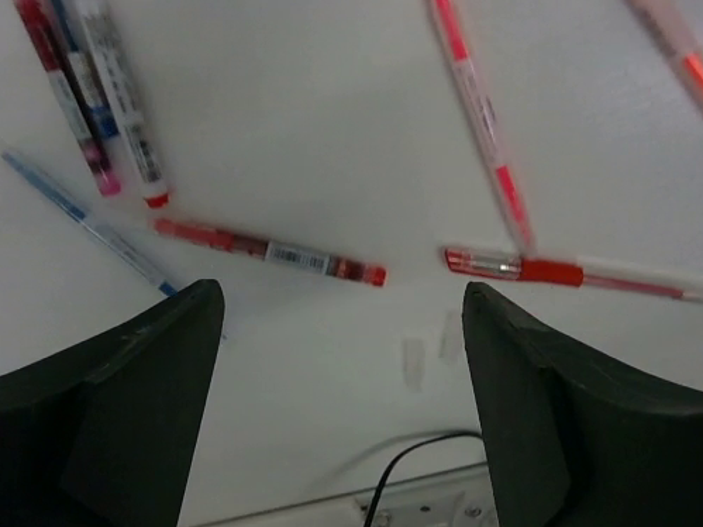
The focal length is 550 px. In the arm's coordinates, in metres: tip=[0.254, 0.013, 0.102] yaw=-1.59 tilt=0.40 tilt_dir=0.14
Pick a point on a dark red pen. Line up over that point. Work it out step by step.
Dark red pen: pixel (271, 252)
Spot straight below the gripper: (365, 154)
Error right in the picture ≈ -0.044 m
Error up in the picture ≈ -0.047 m
Picture right, in the arm's axes = (cos(yaw), sin(yaw)) = (cos(-1.59), sin(-1.59)) = (-0.019, -1.000)
Picture up, in the arm's axes = (-sin(yaw), cos(yaw)) = (1.000, -0.019)
Move = error right · picture right + error up · picture up = -0.044 · (-0.019, -1.000) + (-0.047) · (1.000, -0.019) = (-0.046, 0.045) m
Target = tip + move = (0.254, 0.013) + (-0.046, 0.045) = (0.208, 0.058) m
Length of the move = √((-0.046)² + 0.045²) = 0.064 m
Lined up already (within 0.02 m)? 0.064 ≥ 0.02, so no
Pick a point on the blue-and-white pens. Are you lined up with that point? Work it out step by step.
Blue-and-white pens: pixel (82, 72)
Spot straight below the gripper: (365, 154)
Error right in the picture ≈ -0.116 m
Error up in the picture ≈ 0.038 m
Picture right, in the arm's axes = (cos(yaw), sin(yaw)) = (cos(-1.59), sin(-1.59)) = (-0.019, -1.000)
Picture up, in the arm's axes = (-sin(yaw), cos(yaw)) = (1.000, -0.019)
Move = error right · picture right + error up · picture up = -0.116 · (-0.019, -1.000) + 0.038 · (1.000, -0.019) = (0.040, 0.115) m
Target = tip + move = (0.254, 0.013) + (0.040, 0.115) = (0.294, 0.128) m
Length of the move = √(0.040² + 0.115²) = 0.122 m
Lined up (within 0.02 m)? 0.122 ≥ 0.02, so no
